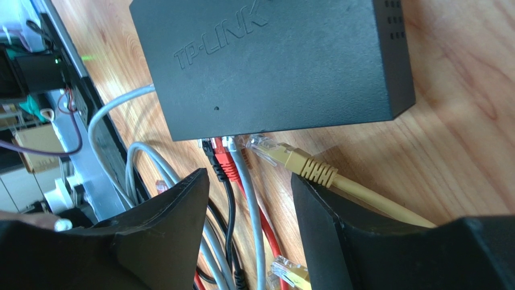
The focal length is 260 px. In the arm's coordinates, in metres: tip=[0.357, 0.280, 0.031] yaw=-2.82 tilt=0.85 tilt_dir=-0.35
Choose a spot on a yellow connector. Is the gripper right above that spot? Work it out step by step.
Yellow connector: at (281, 153)
Going straight down, the gripper lands at: (273, 162)
Gap right in the image: about 0.020 m
Gap up in the image: about 0.020 m
Image right, in the arm's axes = (cos(yaw), sin(yaw)) = (cos(-2.82), sin(-2.82)) = (-0.949, -0.316)
Image up, in the arm's axes = (-sin(yaw), cos(yaw)) = (0.316, -0.949)
Move = gap right * image right + gap up * image up = 0.020 * (-0.949, -0.316) + 0.020 * (0.316, -0.949) = (-0.013, -0.025) m
New position = tip + move = (0.357, 0.280) + (-0.013, -0.025) = (0.344, 0.255) m
Distance to move = sqrt((-0.013)^2 + (-0.025)^2) = 0.028 m
Lined up (within 0.02 m)? 0.028 >= 0.02, so no
